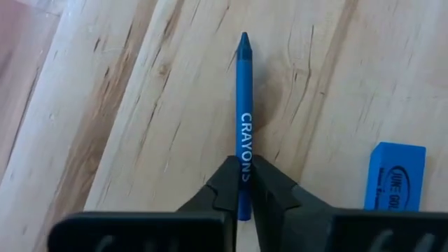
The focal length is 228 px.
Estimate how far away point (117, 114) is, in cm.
10.5
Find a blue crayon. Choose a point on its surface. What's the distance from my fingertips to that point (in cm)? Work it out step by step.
Where the fingertips would meet: pixel (246, 168), depth ≈ 11.0 cm
Blue crayon: pixel (243, 105), depth ≈ 9.4 cm
Ahead = object depth − fingertip depth = 9.4 − 11.0 = -1.6 cm
Right of the fingertips ≈ -0.3 cm
Down from the fingertips ≈ -2.9 cm
Straight-line distance = √(ahead² + right² + down²) = √((-1.6)² + (-0.3)² + (-2.9)²) = 3.3 cm
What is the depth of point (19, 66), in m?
0.107
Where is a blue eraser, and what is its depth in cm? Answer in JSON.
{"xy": [395, 174], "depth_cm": 9.3}
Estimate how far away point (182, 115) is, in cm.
10.3
